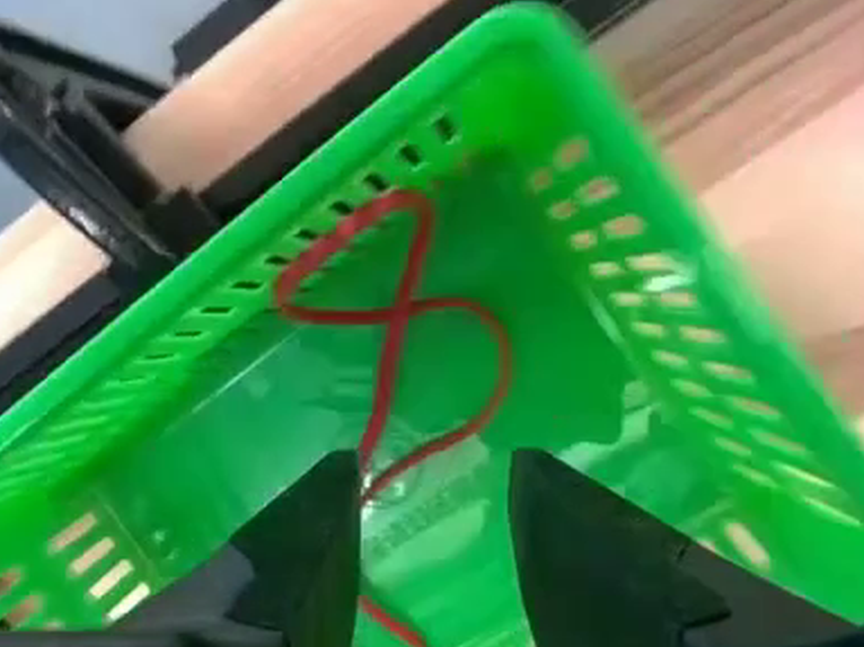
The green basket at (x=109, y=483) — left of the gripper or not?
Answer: Yep
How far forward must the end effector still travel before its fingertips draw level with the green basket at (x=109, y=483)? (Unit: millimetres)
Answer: Approximately 58 mm
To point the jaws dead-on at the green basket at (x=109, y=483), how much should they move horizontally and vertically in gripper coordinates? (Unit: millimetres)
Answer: Left 75 mm and down 33 mm
